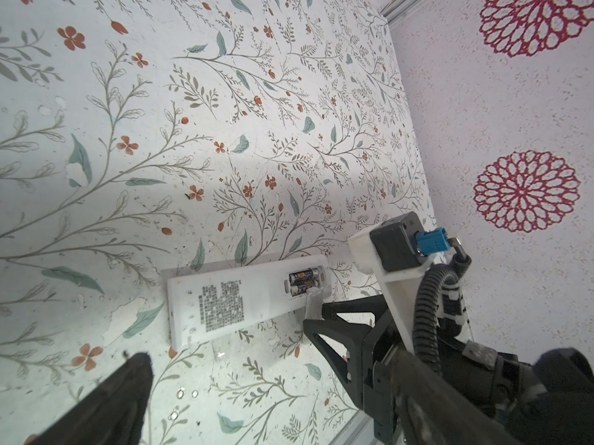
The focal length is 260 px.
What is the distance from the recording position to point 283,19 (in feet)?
1.21

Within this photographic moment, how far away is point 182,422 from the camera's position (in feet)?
0.60

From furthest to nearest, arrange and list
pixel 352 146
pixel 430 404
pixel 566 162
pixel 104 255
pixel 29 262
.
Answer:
pixel 566 162 > pixel 352 146 > pixel 104 255 > pixel 29 262 > pixel 430 404

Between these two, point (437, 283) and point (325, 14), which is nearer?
point (437, 283)

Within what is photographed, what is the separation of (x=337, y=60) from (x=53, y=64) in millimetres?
422

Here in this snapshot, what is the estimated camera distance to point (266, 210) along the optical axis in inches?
10.95

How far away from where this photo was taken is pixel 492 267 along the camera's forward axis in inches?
26.29

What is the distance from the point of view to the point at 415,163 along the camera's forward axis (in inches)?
25.80

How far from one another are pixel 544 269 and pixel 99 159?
821 millimetres

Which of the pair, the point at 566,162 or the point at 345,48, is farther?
the point at 566,162

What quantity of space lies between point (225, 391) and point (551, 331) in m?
0.74

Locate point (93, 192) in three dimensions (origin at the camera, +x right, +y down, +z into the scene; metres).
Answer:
(-0.142, -0.020, 0.166)

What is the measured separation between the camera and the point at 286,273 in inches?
10.08

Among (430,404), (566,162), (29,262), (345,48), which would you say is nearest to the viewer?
(430,404)

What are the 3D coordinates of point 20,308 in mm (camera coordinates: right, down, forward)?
(-158, 46, 131)

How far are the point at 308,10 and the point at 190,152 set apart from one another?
357 mm

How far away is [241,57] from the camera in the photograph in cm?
29.4

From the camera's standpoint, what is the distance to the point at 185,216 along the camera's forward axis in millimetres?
211

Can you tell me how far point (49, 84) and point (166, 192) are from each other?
0.10m

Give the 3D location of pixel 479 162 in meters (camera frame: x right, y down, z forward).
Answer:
(0.442, -0.138, 0.663)

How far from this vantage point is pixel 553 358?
165 mm

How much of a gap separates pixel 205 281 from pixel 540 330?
77.0 centimetres

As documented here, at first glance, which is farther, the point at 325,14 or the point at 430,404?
the point at 325,14
